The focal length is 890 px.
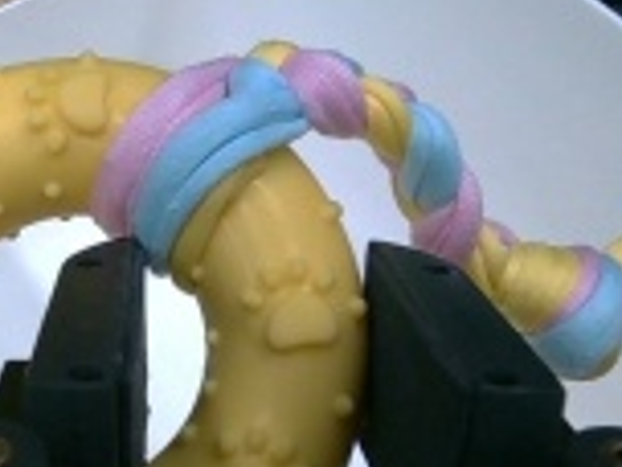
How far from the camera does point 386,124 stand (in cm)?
11.2

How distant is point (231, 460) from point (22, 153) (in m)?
0.04

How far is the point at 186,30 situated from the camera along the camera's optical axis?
0.35 meters

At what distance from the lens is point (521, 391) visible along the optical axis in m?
0.07

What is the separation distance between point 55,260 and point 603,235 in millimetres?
191

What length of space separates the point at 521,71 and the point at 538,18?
0.02 meters

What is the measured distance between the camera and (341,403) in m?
0.10

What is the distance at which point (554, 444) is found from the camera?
7.6 centimetres

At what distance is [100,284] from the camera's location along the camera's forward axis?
0.292 ft

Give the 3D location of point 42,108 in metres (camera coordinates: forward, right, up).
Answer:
(0.105, -0.032, 0.015)

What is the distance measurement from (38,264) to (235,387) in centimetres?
25.1

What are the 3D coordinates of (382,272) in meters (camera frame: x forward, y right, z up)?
(0.097, 0.007, -0.004)

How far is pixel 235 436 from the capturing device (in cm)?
9.3

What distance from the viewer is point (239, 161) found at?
0.10 metres

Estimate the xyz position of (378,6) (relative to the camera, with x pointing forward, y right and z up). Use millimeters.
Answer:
(298, 20, 73)

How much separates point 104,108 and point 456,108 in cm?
20.4

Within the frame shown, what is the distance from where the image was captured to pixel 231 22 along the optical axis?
1.134 ft
